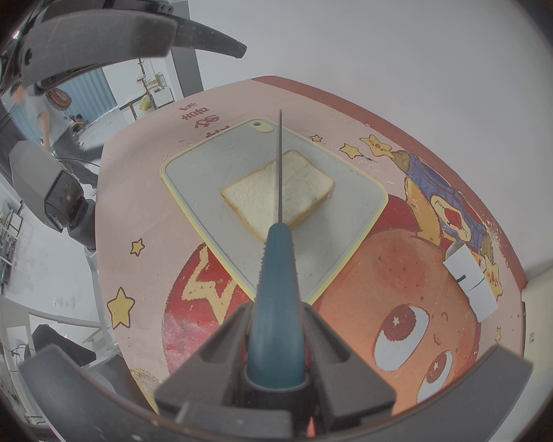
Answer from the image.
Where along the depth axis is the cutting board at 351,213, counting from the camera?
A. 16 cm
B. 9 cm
A
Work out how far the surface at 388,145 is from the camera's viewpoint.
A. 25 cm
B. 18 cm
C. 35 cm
A
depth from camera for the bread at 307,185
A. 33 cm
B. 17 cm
B
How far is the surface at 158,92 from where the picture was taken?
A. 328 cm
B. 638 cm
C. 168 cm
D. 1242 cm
C
